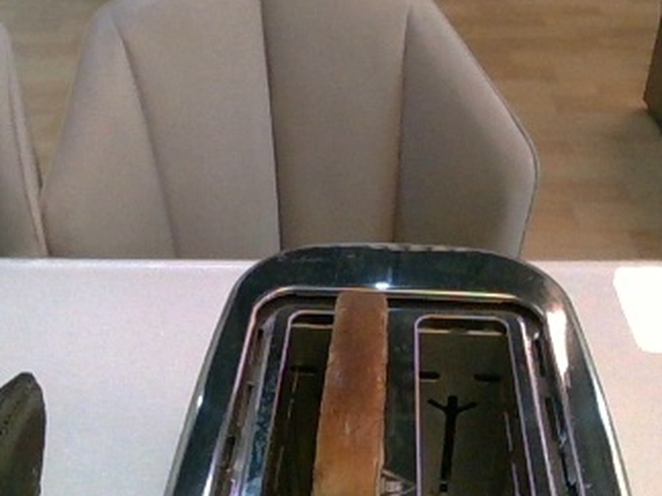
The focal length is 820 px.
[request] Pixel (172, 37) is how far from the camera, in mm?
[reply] 821 mm
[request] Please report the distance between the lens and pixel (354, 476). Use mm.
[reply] 240 mm
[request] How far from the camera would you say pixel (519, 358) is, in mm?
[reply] 327 mm
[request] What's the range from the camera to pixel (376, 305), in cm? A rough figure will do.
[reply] 30 cm
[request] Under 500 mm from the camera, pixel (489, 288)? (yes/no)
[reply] yes
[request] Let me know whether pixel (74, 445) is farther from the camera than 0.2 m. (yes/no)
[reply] yes
